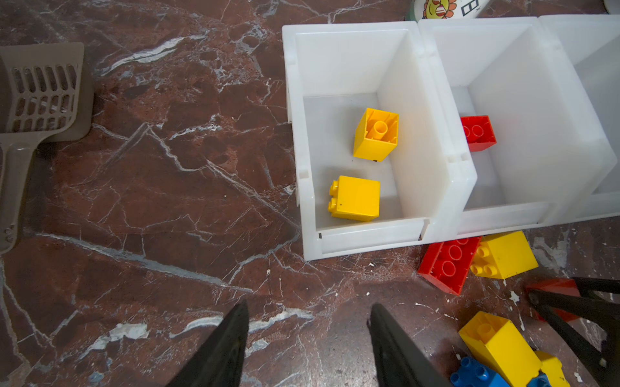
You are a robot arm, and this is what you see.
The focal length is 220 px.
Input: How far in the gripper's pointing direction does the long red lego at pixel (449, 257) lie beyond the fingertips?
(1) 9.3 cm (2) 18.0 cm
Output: (1) 9.3 cm
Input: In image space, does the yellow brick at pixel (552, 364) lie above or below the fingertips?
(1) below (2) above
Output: (1) below
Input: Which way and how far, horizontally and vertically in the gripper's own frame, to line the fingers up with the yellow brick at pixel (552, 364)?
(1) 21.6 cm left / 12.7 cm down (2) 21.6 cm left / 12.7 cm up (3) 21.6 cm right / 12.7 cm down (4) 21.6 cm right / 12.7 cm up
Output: (3) 21.6 cm right / 12.7 cm down
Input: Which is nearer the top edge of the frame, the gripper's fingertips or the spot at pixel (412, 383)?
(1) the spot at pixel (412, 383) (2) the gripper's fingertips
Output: (2) the gripper's fingertips
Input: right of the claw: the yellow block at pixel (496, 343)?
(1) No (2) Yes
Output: (2) Yes
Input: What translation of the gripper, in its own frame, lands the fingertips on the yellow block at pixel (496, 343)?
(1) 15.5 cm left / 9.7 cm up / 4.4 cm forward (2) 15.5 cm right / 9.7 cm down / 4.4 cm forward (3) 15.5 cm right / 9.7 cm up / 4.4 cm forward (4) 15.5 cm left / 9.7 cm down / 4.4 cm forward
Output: (2) 15.5 cm right / 9.7 cm down / 4.4 cm forward
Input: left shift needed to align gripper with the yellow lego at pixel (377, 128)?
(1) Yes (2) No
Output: (2) No
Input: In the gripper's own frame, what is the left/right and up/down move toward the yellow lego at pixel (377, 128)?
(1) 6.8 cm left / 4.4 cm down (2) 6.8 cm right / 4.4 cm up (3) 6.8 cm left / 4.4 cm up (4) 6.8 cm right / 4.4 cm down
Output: (2) 6.8 cm right / 4.4 cm up
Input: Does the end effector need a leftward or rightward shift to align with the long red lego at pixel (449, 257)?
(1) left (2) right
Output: (2) right
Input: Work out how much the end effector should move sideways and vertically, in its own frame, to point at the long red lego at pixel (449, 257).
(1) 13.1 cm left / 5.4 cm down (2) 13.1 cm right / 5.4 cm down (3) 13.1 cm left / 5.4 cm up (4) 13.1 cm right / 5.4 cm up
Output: (2) 13.1 cm right / 5.4 cm down
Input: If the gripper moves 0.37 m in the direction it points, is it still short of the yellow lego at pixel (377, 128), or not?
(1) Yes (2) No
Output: (2) No
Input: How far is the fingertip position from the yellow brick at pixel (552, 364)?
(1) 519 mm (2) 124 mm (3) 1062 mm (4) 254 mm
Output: (4) 254 mm
